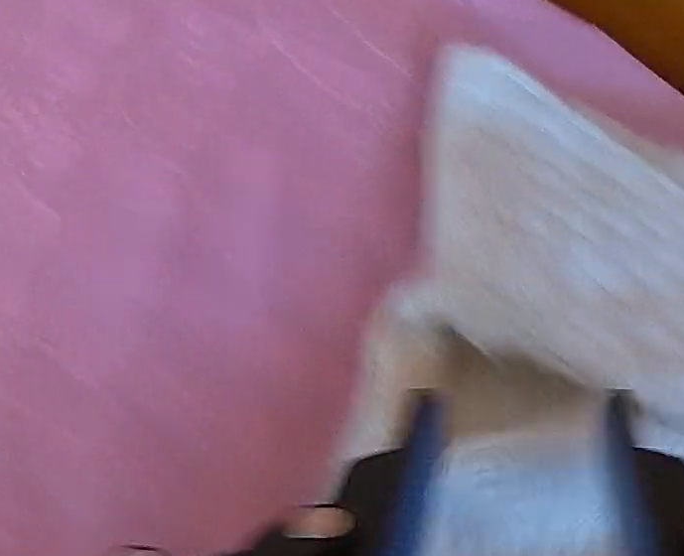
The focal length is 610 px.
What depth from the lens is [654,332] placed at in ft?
0.699

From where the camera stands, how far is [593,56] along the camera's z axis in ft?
1.106

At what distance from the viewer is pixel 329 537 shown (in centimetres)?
8.6

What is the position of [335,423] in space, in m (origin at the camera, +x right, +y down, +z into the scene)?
(-0.003, 0.044, 0.183)

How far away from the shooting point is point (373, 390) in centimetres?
18.0

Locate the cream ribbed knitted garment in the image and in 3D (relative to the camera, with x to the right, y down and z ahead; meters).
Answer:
(621, 251), at (0.110, -0.010, 0.224)

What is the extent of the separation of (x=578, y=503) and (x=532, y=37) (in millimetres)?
262

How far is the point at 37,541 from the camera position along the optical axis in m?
0.137

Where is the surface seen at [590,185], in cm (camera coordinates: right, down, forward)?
(10.1, -3.9, 23.5)

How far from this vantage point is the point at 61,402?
0.519ft

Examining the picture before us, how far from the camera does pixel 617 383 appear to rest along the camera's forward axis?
0.650 feet

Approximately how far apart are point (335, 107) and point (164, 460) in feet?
0.500

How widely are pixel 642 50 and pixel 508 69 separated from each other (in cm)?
21.9

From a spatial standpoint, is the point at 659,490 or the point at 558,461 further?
the point at 558,461

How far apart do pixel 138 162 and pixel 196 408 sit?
0.281 ft

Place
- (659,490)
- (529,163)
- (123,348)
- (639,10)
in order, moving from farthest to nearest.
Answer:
(639,10), (529,163), (123,348), (659,490)

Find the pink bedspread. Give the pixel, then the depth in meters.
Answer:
(26, 152), 0.188 meters

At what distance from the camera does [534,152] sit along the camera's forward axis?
232mm

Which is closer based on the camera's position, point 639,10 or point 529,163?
point 529,163
